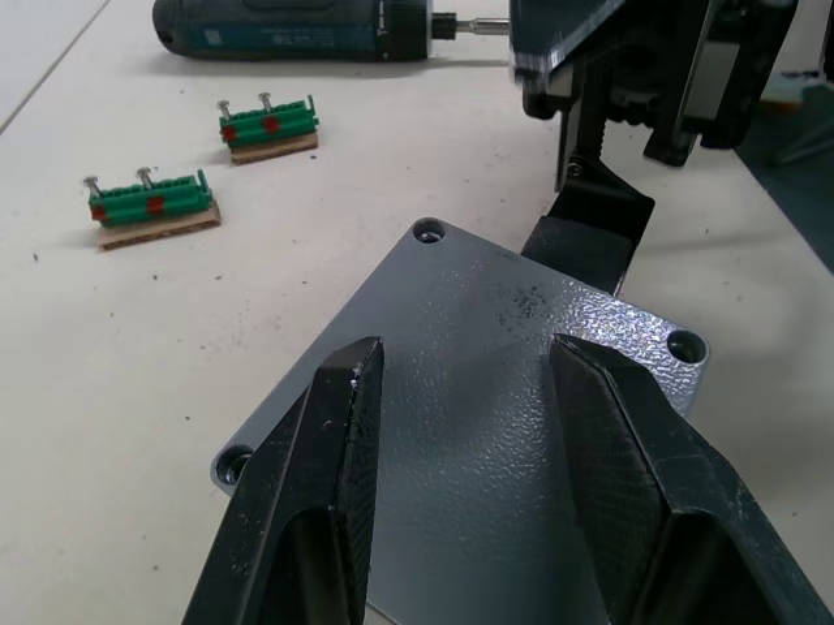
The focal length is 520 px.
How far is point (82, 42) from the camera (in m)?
0.348
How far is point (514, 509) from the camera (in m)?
0.090
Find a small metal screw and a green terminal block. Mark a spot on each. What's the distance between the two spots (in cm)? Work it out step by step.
Small metal screw: at (91, 181), depth ≈ 20.6 cm
Green terminal block: at (151, 201), depth ≈ 21.6 cm
Gap in the image plane ≈ 2.1 cm
Depth gap = 21.6 - 20.6 = 1.0 cm
Straight-line distance = √(gap in the image plane² + depth gap²) = √(2.1² + 1.0²) = 2.3 cm
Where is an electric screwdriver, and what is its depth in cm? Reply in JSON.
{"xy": [203, 29], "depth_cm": 30.4}
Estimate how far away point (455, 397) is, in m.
0.102
